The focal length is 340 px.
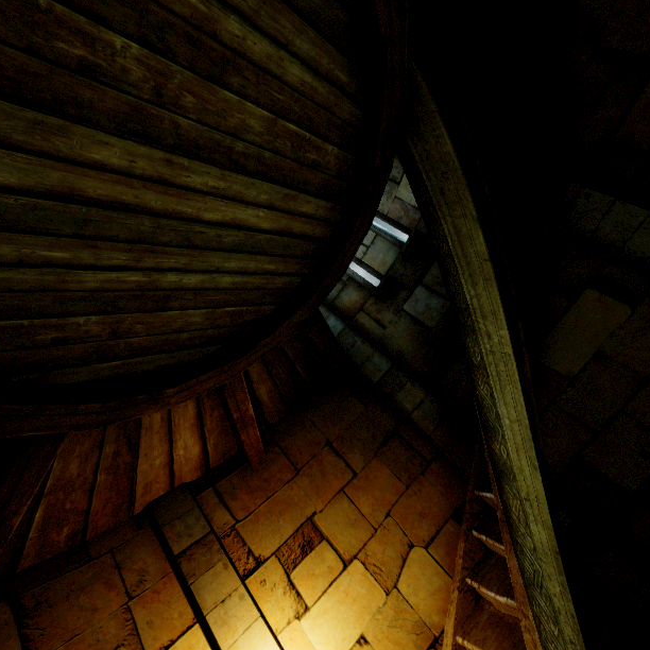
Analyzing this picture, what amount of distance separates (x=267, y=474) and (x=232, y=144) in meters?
4.54

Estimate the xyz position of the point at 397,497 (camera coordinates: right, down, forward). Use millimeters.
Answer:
(1041, 2458, 4870)

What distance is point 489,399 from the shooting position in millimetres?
2598

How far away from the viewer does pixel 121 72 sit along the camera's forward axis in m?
1.58

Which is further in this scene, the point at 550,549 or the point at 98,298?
the point at 550,549

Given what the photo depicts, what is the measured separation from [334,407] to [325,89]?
4.51 m

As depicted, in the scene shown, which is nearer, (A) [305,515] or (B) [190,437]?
(B) [190,437]

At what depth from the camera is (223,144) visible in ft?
6.88

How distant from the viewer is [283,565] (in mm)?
4381

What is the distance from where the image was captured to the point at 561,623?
2.04 m

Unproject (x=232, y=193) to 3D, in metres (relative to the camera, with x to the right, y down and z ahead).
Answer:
(-0.64, -0.90, 2.34)

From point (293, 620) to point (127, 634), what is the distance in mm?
1731

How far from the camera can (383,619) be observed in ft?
13.5

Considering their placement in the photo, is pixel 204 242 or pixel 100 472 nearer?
pixel 204 242

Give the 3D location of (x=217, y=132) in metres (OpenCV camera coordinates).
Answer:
(-0.64, -1.16, 2.03)

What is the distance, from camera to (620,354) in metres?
4.19

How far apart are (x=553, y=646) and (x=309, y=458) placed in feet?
12.0

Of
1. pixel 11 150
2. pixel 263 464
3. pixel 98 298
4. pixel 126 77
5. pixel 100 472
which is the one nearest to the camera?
pixel 11 150

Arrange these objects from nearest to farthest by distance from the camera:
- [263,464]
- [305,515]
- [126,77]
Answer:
[126,77], [305,515], [263,464]

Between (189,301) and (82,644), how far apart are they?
359 centimetres

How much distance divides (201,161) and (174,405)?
1.97 metres

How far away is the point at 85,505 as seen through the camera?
12.0 feet

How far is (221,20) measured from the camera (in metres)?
1.71
